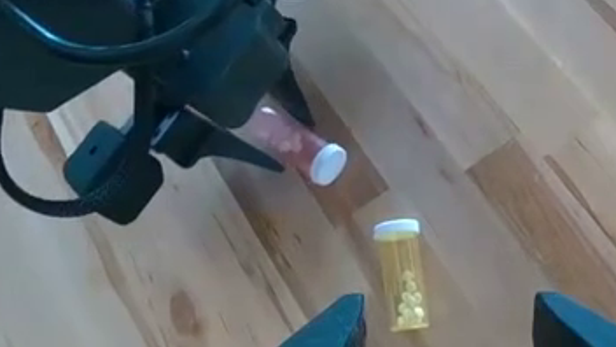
Tell me how far into the scene the yellow bottle @ <398, 274> sits, measured from the camera.
1: 6.6 inches
2: 13.3 inches
2
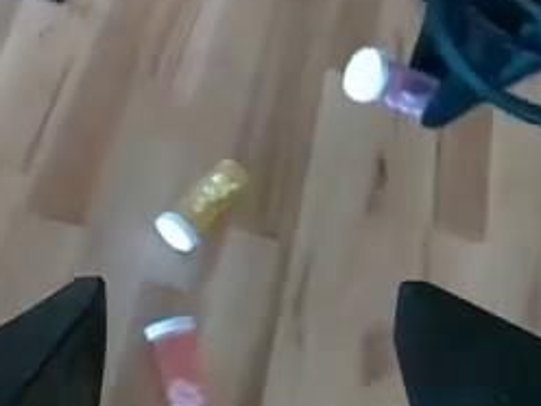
Tell me how far into the scene point <295, 400> sits, measured from the camera.
1: 8.6 inches
2: 16.7 inches
2
